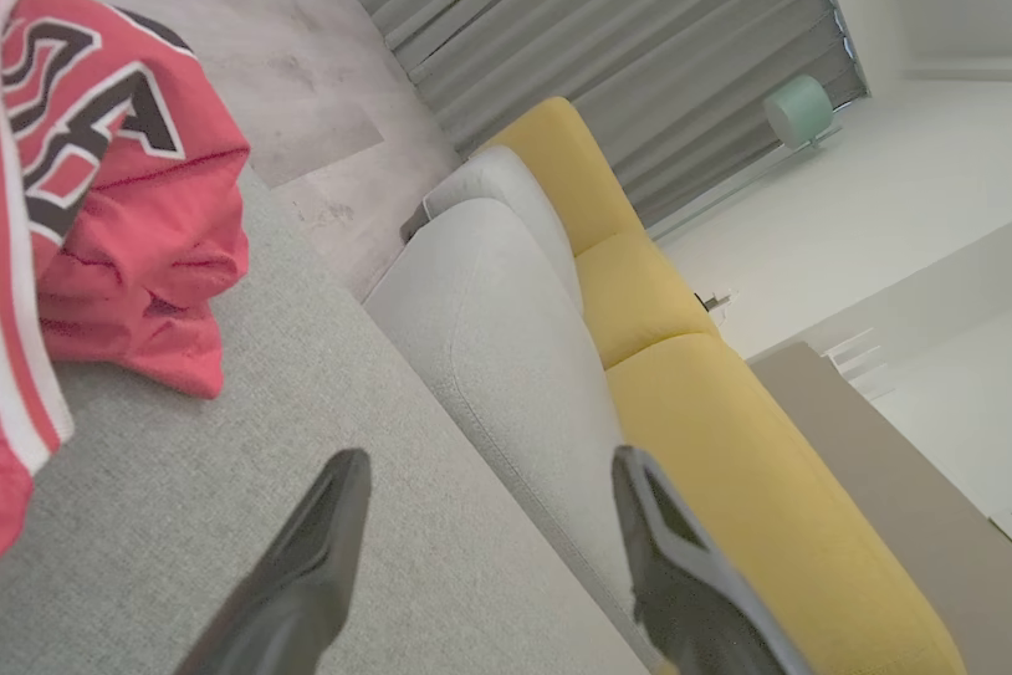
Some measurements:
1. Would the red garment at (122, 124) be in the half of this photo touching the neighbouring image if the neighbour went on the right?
no
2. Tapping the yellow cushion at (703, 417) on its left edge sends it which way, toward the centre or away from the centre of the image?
away from the centre
